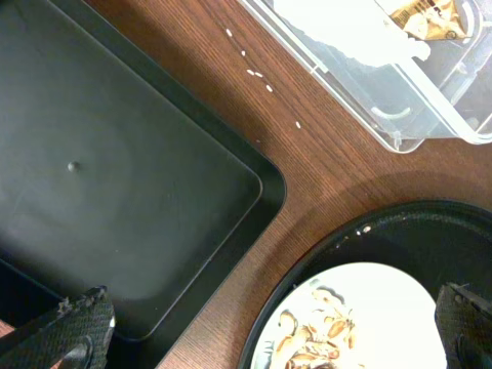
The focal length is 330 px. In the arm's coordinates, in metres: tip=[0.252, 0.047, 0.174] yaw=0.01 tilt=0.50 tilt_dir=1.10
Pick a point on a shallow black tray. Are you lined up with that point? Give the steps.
Shallow black tray: pixel (138, 219)
Going straight down, the gripper lands at: (220, 222)
Offset right in the image ≈ -0.063 m
Offset up in the image ≈ 0.003 m
Image right, in the arm's axes = (cos(yaw), sin(yaw)) = (cos(0.01), sin(0.01)) = (1.000, 0.010)
Image up, in the arm's axes = (-sin(yaw), cos(yaw)) = (-0.010, 1.000)
Move = offset right × image right + offset up × image up = -0.063 × (1.000, 0.010) + 0.003 × (-0.010, 1.000) = (-0.063, 0.002) m
Goal = tip + move = (0.252, 0.047) + (-0.063, 0.002) = (0.189, 0.049) m
Distance to move = √((-0.063)² + 0.002²) = 0.063 m
Lined up (within 0.02 m)? 0.063 ≥ 0.02, so no
